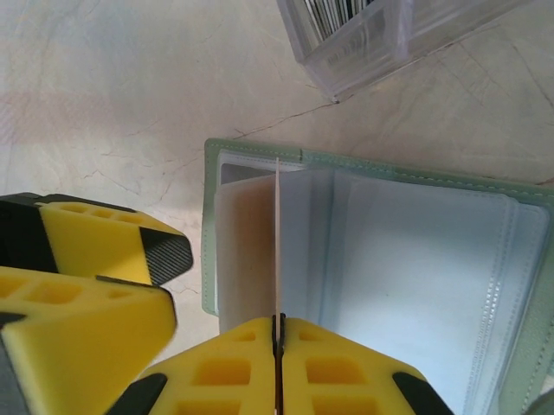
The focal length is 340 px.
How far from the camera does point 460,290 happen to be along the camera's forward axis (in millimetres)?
114

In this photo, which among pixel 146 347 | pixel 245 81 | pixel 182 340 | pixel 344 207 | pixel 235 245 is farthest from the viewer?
pixel 182 340

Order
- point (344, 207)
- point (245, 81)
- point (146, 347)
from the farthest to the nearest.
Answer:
point (245, 81) → point (344, 207) → point (146, 347)

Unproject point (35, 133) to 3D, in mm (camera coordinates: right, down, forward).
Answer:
(-243, -77, 344)

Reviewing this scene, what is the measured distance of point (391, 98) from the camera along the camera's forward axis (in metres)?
0.125

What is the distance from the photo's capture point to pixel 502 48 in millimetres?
102

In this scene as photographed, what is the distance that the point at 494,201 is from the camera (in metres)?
0.105

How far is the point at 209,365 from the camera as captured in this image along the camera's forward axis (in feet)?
0.230

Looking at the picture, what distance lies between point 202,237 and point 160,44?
0.117 m

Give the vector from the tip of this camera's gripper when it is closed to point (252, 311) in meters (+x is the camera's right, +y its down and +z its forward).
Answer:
(-0.009, 0.002, 0.028)

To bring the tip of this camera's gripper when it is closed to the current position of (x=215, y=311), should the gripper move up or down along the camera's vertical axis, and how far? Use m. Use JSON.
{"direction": "down", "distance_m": 0.031}

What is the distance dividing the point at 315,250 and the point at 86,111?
22.8 centimetres

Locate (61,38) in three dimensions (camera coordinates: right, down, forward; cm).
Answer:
(-16.9, -13.6, 26.8)

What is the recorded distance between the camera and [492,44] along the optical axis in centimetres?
10.3

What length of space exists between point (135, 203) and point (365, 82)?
19.0 cm

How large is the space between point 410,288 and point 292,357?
73 millimetres

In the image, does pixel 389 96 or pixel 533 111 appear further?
pixel 389 96

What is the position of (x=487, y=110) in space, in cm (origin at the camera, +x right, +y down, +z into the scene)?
(6.9, -3.2, 10.7)

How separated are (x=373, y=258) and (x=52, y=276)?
107 millimetres

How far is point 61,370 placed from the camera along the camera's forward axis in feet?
0.250

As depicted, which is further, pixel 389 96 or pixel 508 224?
pixel 389 96

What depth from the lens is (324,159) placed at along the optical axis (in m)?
0.147

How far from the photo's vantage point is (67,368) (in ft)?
0.253

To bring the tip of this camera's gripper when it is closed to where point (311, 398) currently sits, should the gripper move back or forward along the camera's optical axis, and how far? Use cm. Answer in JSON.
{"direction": "back", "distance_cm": 3.6}

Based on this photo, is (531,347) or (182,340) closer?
(531,347)

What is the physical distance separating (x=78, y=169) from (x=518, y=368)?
328 millimetres

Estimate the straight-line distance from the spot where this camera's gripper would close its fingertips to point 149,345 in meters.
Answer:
0.036
